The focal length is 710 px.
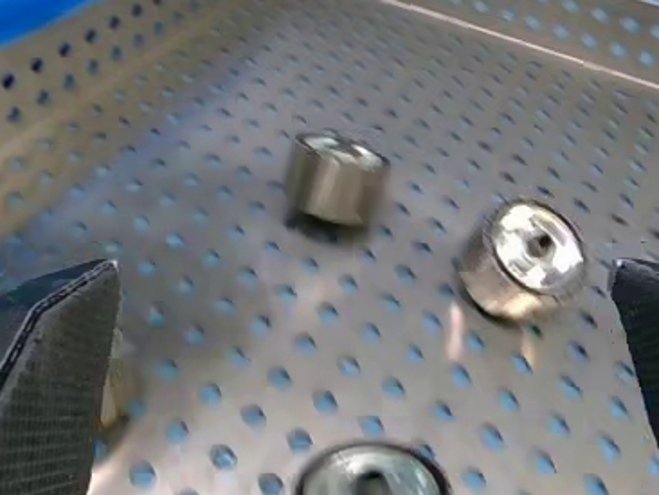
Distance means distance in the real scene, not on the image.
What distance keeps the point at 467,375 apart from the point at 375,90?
162 millimetres

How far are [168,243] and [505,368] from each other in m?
0.12

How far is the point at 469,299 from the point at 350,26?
19.8cm

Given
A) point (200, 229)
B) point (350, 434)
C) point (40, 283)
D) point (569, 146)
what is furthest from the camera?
point (569, 146)

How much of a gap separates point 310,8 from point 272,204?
17.0 centimetres

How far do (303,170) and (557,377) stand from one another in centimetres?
10.7

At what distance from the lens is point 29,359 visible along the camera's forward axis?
0.07 m

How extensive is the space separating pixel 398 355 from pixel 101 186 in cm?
12.9

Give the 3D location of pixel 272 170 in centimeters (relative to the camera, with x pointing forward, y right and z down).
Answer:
(28.6, -2.3, -3.1)

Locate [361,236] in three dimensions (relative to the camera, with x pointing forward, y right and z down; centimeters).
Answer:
(26.5, 1.2, -0.4)

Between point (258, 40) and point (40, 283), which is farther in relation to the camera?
point (258, 40)

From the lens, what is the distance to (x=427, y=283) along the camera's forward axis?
0.25m

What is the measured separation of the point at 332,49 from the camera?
0.36 metres

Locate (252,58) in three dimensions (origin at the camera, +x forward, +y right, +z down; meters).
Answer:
(0.347, -0.038, -0.094)

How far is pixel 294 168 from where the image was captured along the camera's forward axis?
0.830ft

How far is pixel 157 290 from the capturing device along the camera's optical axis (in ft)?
0.76

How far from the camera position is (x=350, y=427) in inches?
8.08

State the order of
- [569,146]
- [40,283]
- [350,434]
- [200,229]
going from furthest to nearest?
[569,146] > [200,229] > [350,434] > [40,283]

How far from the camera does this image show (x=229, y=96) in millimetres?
320

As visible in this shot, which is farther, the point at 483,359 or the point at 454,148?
the point at 454,148

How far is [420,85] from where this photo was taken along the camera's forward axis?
0.35 m

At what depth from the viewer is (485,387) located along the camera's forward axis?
222 millimetres

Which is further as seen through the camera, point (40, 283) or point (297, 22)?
point (297, 22)
